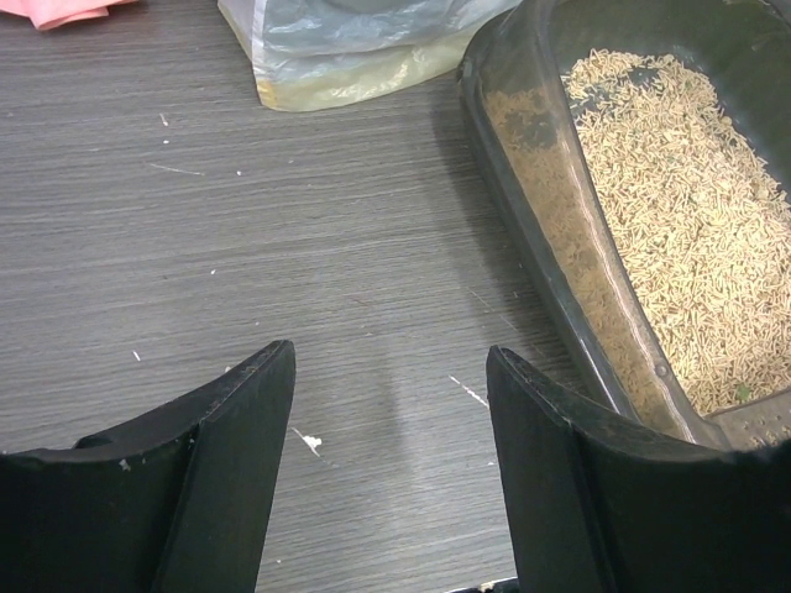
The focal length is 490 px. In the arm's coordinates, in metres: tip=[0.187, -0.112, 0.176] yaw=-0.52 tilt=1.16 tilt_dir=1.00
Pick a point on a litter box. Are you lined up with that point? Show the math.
Litter box: pixel (734, 42)
Spot straight below the gripper: (360, 394)
Error right in the image ~ 0.278 m
Error up in the image ~ 0.265 m
Image right, in the arm's axes = (cos(yaw), sin(yaw)) = (cos(-0.52), sin(-0.52)) = (0.868, -0.497)
Image up, in the arm's axes = (-sin(yaw), cos(yaw)) = (0.497, 0.868)
Move = error right * image right + error up * image up = 0.278 * (0.868, -0.497) + 0.265 * (0.497, 0.868) = (0.373, 0.092) m
Goal = tip + move = (0.187, -0.112) + (0.373, 0.092) = (0.560, -0.020) m
Length of the move = sqrt(0.373**2 + 0.092**2) = 0.384 m
Lined up (within 0.02 m)? 0.384 >= 0.02, so no
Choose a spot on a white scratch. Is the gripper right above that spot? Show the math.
White scratch: pixel (451, 377)
Spot straight below the gripper: (360, 394)
Error right in the image ~ 0.059 m
Error up in the image ~ 0.012 m
Image right, in the arm's axes = (cos(yaw), sin(yaw)) = (cos(-0.52), sin(-0.52)) = (0.868, -0.497)
Image up, in the arm's axes = (-sin(yaw), cos(yaw)) = (0.497, 0.868)
Move = error right * image right + error up * image up = 0.059 * (0.868, -0.497) + 0.012 * (0.497, 0.868) = (0.057, -0.019) m
Goal = tip + move = (0.187, -0.112) + (0.057, -0.019) = (0.244, -0.131) m
Length of the move = sqrt(0.057**2 + (-0.019)**2) = 0.060 m
Lined up (within 0.02 m)? 0.060 >= 0.02, so no
